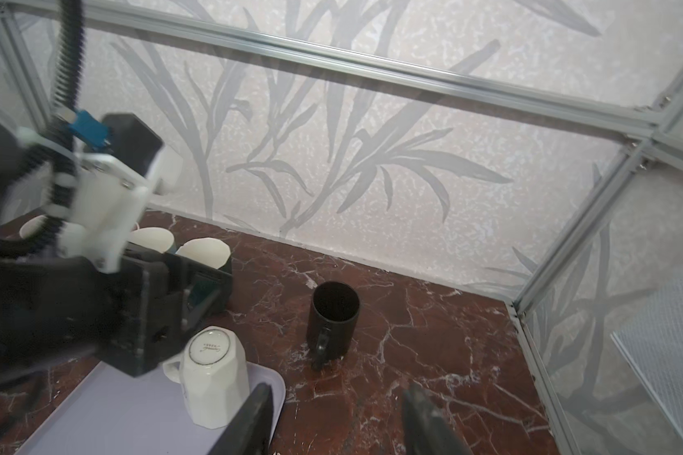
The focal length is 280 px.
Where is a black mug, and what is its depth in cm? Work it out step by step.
Pixel: (334, 311)
Edge pixels: (308, 323), (353, 330)
Size in the image = sqrt((353 - 308)**2 + (330 - 323)**2) = 46 px
True size ~ 7.3 cm
Distance from the camera = focal length * true size / size in the image = 280 * 7.3 / 46 = 44.4 cm
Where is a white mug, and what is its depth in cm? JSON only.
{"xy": [208, 369], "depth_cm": 31.6}
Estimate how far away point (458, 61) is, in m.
0.462
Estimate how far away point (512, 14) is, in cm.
41.9
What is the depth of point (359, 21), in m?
0.461
